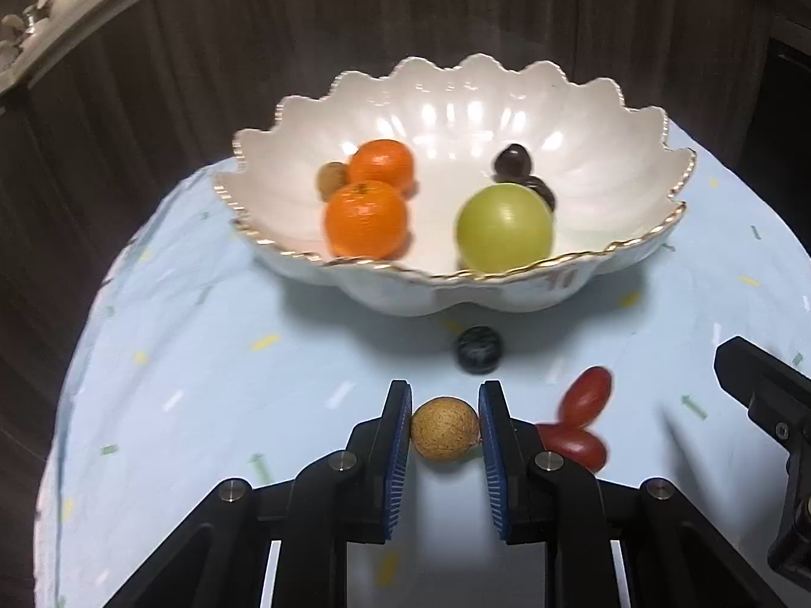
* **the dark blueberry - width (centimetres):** 2
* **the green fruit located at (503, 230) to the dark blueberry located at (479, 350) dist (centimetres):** 5
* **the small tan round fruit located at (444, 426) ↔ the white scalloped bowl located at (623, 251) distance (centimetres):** 9
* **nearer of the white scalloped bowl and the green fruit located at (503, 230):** white scalloped bowl
